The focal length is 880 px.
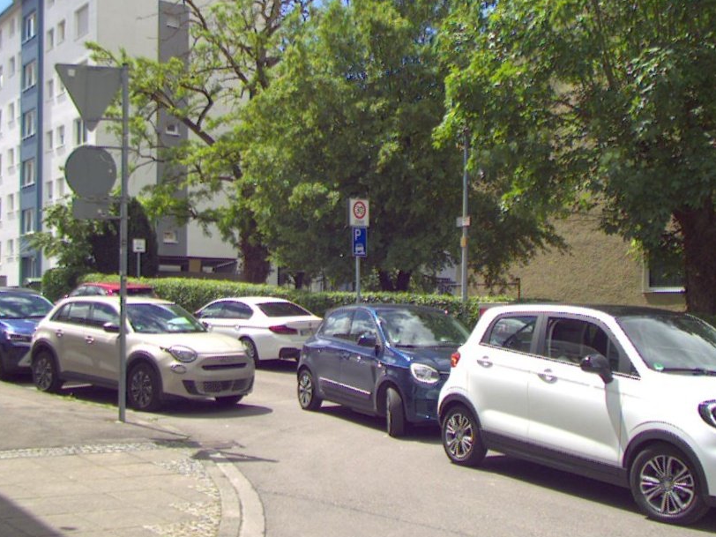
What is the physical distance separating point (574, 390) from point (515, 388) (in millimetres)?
731

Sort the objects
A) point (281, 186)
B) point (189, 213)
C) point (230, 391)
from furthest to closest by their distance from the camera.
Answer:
point (189, 213)
point (281, 186)
point (230, 391)

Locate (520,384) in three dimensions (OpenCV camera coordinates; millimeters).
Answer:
(1440, 1007, 7941)

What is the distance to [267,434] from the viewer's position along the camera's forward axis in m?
9.95

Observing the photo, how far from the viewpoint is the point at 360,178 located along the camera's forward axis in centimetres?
2393

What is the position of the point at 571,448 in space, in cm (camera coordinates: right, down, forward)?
(178, 146, 749)

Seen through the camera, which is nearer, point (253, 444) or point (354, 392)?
point (253, 444)

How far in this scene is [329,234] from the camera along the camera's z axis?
23.5 metres

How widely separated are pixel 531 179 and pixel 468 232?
2.07 meters

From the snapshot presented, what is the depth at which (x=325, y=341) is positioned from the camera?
40.3 ft

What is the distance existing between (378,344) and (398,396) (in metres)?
0.90

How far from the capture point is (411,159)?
2214 centimetres

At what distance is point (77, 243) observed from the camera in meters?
32.4

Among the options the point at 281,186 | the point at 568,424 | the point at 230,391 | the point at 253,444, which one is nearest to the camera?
the point at 568,424

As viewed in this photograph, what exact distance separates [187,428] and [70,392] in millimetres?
3993

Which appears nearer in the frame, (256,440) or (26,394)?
(256,440)

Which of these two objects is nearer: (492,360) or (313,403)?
(492,360)

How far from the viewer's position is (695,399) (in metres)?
6.50

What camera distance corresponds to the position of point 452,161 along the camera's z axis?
23.4 m

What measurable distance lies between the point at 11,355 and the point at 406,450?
28.1 feet

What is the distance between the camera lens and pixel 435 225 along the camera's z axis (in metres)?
23.7

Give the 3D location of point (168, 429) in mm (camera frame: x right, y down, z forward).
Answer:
(-2043, 1677, 9234)

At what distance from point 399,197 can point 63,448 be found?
15788 mm
